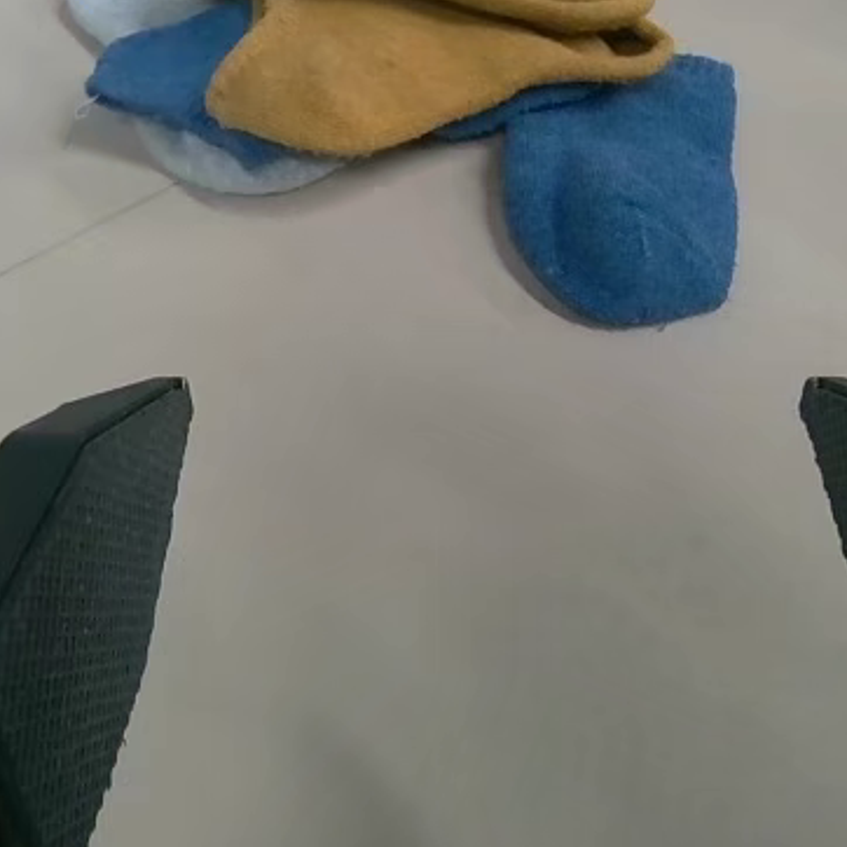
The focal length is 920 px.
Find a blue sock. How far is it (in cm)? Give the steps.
Pixel: (616, 178)
Opposite edges: (504, 194), (733, 189)
Size in the image = √((733 − 504)² + (194 − 189)²) = 229 px
Actual size ≈ 7.1 cm
Depth = focal length × actual size / size in the image = 920 × 7.1 / 229 = 28.5 cm
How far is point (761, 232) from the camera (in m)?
0.277
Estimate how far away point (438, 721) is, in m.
0.165
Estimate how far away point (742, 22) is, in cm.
37.8
